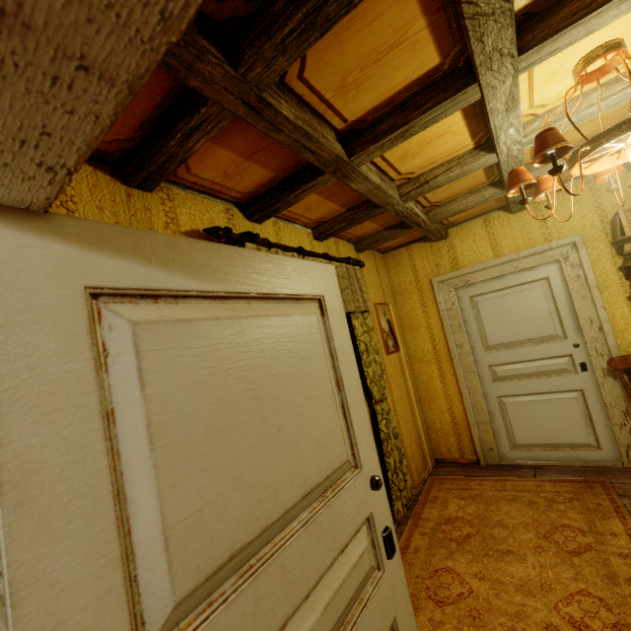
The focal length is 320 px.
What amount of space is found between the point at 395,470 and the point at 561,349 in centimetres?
224

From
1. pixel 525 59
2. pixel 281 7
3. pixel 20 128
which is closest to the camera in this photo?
pixel 20 128

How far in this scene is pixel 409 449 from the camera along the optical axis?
3.62 metres

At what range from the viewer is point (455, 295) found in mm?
3994

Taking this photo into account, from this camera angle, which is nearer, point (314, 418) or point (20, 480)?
point (20, 480)

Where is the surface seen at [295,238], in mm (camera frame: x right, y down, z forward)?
(-178, -682, 2779)

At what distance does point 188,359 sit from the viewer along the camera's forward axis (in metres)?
0.74

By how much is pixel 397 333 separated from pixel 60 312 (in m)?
3.95

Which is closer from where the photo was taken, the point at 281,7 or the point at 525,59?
the point at 281,7

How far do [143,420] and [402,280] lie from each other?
13.3 ft

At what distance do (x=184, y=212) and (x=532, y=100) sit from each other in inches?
85.0

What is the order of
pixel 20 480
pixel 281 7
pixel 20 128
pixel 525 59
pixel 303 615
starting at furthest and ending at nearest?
pixel 525 59 → pixel 281 7 → pixel 303 615 → pixel 20 480 → pixel 20 128

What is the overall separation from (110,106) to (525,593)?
2999 millimetres

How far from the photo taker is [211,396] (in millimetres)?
763

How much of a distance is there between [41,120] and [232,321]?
553 mm

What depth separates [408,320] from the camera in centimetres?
430

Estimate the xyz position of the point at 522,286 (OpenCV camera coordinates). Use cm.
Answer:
(236, -33, 361)

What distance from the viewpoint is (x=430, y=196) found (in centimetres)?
291

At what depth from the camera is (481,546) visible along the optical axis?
2.46 m

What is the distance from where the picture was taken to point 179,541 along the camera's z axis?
63 cm

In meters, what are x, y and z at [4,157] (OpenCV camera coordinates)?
(-0.43, -0.22, 0.44)

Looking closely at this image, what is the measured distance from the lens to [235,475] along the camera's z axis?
763mm

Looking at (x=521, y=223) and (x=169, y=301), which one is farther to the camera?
(x=521, y=223)
